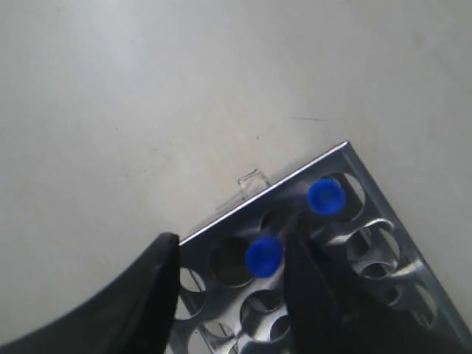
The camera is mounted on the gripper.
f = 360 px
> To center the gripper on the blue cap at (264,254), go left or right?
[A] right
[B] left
[A] right
